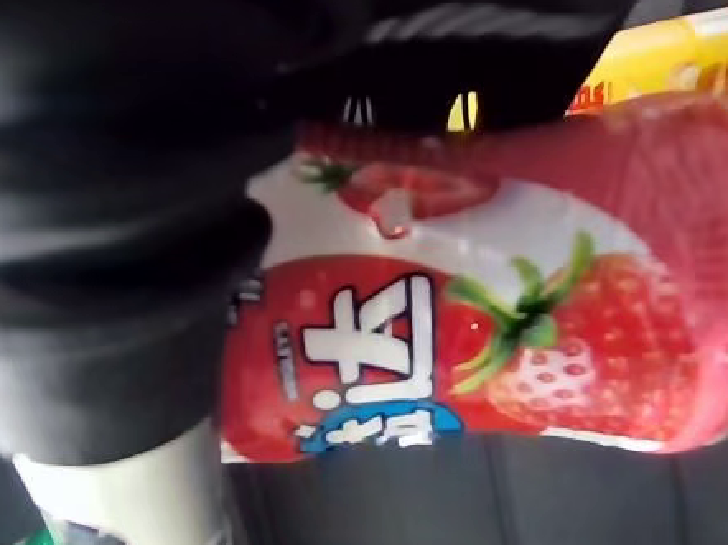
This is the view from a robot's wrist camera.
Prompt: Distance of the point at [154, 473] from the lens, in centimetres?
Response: That's 6.4cm.

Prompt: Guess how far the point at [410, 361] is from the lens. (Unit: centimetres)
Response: Depth: 8.3cm.

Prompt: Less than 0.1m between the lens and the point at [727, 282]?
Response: yes

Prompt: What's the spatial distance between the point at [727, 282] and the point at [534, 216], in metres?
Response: It's about 0.030m.

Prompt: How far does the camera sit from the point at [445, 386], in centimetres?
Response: About 8.5cm from the camera.

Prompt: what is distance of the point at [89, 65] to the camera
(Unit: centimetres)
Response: 4.2cm from the camera.

